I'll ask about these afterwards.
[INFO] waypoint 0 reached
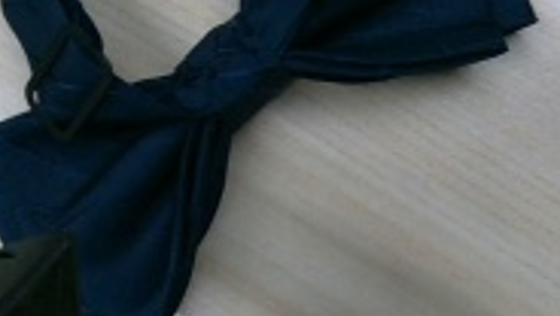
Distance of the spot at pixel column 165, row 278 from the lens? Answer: About 13.5 centimeters.
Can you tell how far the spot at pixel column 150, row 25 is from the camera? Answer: About 14.6 centimeters.
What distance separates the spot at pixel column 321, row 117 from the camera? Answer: Around 14.4 centimeters.
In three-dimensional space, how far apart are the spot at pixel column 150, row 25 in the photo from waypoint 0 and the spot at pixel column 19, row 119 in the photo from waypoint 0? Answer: It comes to 3.4 centimeters.
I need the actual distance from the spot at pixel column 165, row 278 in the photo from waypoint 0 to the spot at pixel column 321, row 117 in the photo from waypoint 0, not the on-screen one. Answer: Looks like 4.7 centimeters.
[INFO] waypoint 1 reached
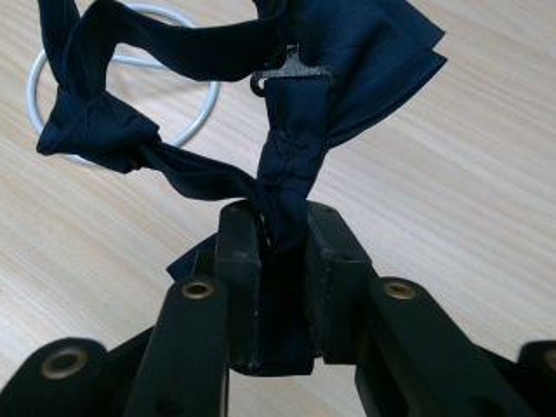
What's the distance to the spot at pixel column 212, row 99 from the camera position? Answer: Around 25.6 centimeters.
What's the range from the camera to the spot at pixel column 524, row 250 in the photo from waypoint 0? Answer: It's about 14.1 centimeters away.
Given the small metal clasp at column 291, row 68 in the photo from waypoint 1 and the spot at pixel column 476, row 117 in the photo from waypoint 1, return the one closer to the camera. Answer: The small metal clasp at column 291, row 68 in the photo from waypoint 1, I think.
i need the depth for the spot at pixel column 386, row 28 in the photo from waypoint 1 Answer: That's 9.1 centimeters.
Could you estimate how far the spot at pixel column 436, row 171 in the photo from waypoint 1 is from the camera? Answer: Somewhere near 25.4 centimeters.
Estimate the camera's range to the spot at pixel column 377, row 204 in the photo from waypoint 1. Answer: Maybe 24.4 centimeters.
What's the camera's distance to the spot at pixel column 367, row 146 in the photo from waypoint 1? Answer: The camera is 25.7 centimeters from the spot at pixel column 367, row 146 in the photo from waypoint 1.
